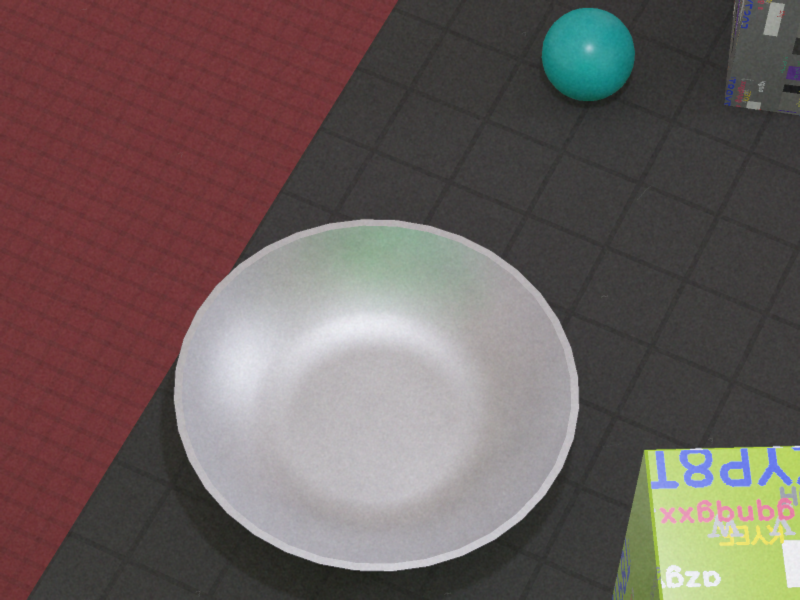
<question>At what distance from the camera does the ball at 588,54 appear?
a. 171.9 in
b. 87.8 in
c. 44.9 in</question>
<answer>c</answer>
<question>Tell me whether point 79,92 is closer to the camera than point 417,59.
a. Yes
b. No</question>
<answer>b</answer>
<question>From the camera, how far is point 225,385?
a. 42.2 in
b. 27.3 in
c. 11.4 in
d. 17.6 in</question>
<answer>a</answer>
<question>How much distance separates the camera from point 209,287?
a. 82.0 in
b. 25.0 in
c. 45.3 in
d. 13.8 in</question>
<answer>a</answer>
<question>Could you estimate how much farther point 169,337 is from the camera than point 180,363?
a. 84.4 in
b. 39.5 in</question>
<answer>b</answer>
